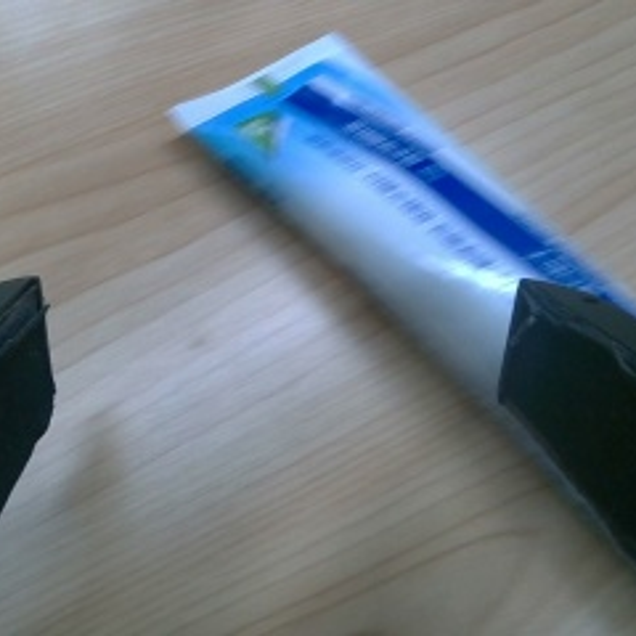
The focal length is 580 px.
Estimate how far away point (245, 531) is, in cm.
12.6
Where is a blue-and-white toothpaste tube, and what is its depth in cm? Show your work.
Location: (316, 131)
Endpoints: (361, 279), (470, 156)
Span in the image = √((470 − 361)² + (279 − 156)²) = 164 px
True span ≈ 4.0 cm
Distance = focal length × true span / span in the image = 580 × 4.0 / 164 = 14.1 cm
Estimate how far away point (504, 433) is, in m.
0.138
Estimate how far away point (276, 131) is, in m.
0.148
